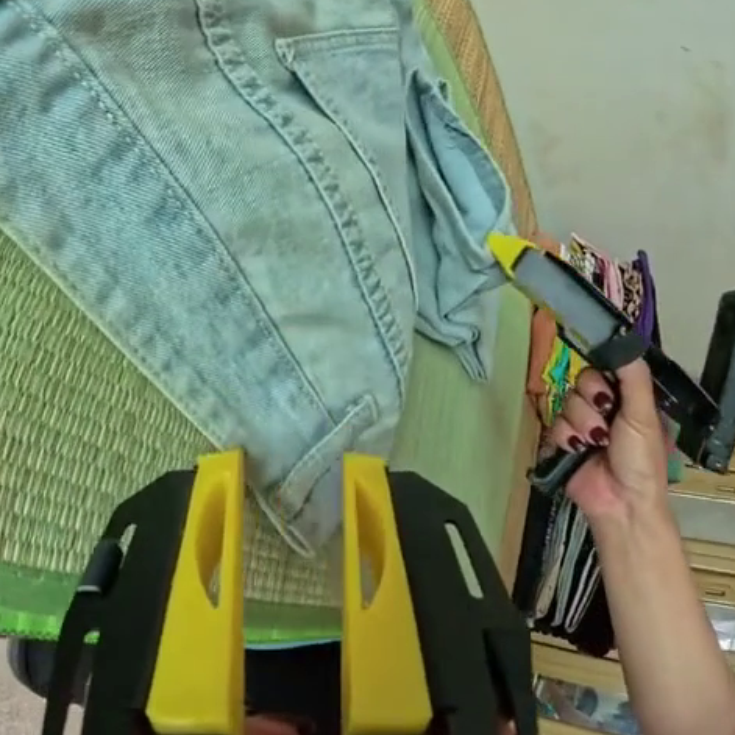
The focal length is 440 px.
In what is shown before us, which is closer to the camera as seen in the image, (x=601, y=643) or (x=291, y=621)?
(x=291, y=621)

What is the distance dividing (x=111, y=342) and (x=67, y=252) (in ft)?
0.148

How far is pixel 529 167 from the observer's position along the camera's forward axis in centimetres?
112.0

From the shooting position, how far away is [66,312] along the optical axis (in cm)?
15.6

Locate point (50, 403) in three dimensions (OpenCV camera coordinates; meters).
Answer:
(-0.125, 0.009, 0.146)

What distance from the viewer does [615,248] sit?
4.223 ft

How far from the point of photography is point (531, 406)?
115.4cm

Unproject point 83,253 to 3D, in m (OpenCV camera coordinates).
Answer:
(-0.109, -0.051, 0.151)

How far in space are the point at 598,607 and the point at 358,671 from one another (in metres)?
1.320

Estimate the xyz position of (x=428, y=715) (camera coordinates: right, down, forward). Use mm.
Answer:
(12, 53, 55)

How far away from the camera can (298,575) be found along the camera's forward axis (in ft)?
0.896

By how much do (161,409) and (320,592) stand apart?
19.3 cm

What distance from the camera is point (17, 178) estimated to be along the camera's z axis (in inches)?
5.02

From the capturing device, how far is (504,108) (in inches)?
36.83

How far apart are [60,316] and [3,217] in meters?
0.047

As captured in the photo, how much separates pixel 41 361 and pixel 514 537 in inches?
45.72

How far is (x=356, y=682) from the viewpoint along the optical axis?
2.30 inches

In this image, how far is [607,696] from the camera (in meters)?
1.239

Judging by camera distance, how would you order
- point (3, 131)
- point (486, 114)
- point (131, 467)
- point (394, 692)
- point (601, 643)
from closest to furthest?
point (394, 692) < point (3, 131) < point (131, 467) < point (486, 114) < point (601, 643)

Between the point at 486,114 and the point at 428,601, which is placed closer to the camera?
the point at 428,601

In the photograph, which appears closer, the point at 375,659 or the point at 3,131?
the point at 375,659

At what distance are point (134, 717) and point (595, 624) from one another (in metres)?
1.357

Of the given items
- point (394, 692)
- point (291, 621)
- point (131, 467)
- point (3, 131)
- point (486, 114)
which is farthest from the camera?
point (486, 114)
